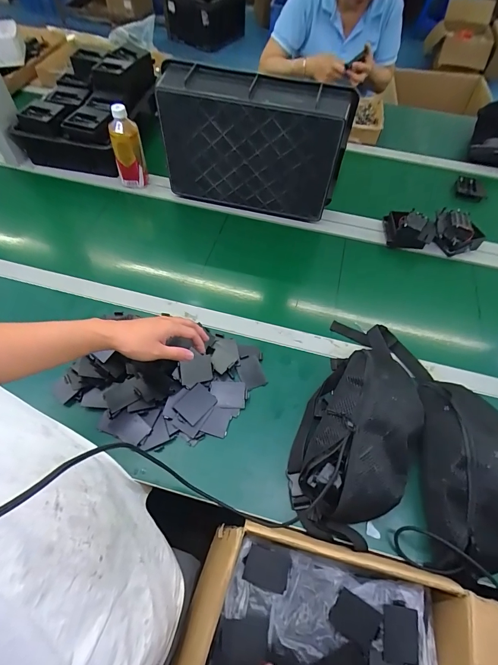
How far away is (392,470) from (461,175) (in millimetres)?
930

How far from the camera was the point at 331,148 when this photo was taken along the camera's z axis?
679 mm

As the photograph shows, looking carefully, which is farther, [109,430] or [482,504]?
[109,430]

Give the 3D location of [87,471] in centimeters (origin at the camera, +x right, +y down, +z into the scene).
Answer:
(-17.0, 14.7, 36.5)

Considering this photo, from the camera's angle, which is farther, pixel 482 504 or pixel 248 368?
pixel 248 368

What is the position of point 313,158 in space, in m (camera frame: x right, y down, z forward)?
(0.132, -0.356, 0.710)

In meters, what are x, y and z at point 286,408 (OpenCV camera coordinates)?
(0.065, 0.134, 0.608)

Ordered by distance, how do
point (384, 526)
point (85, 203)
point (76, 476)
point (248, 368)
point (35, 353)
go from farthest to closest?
point (85, 203) > point (248, 368) > point (384, 526) > point (35, 353) > point (76, 476)

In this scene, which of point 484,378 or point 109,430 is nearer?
point 109,430

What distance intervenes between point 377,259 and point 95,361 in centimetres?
71.8

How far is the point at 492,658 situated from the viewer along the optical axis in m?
0.418

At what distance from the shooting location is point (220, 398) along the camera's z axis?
602mm

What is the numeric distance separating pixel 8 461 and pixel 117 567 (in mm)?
175

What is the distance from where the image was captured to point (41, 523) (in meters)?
0.284

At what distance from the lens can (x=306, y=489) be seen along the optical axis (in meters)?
0.510

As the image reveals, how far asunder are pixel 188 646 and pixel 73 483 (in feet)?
0.866

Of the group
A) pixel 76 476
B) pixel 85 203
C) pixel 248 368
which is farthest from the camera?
pixel 85 203

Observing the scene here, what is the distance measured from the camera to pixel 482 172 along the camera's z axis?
3.293 feet

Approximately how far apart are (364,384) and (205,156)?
59.8cm

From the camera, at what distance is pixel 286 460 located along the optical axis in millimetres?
562

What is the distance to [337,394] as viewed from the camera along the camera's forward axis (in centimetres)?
57.9

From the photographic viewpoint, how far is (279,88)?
0.703 metres

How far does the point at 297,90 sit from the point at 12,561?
2.683 feet
